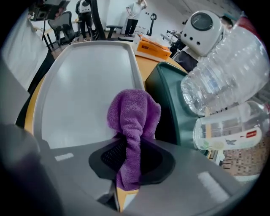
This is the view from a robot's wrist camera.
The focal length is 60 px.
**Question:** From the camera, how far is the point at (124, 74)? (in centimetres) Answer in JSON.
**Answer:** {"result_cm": 15.8}

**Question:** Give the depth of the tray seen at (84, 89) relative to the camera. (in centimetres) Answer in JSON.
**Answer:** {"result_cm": 11.7}

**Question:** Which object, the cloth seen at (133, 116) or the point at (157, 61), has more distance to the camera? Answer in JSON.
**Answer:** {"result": "point at (157, 61)"}

